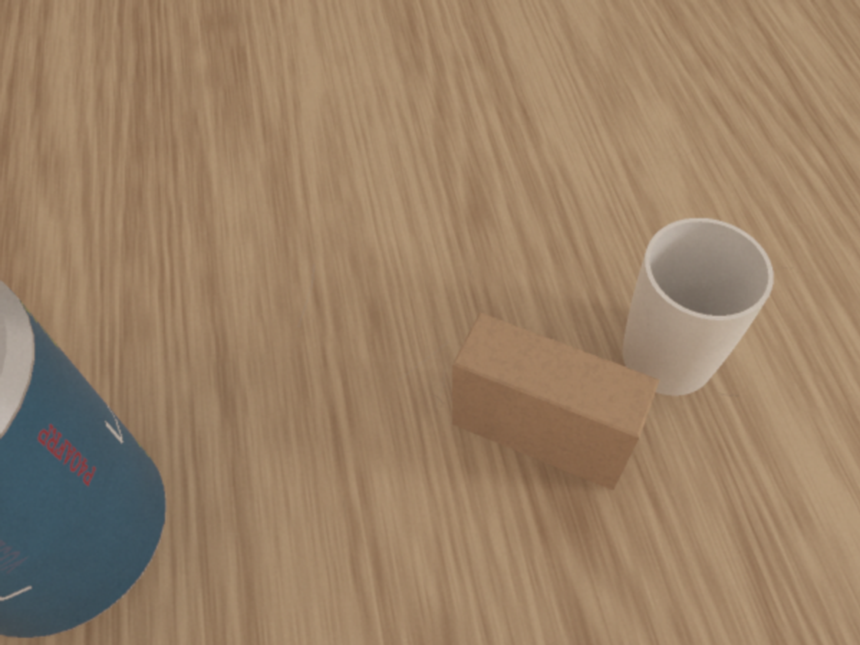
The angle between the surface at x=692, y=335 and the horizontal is 89°.
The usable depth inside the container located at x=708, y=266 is 0.05m.
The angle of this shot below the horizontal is 57°.
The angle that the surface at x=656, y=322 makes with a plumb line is 2°.
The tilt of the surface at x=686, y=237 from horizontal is 89°.
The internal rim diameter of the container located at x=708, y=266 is 0.04m.
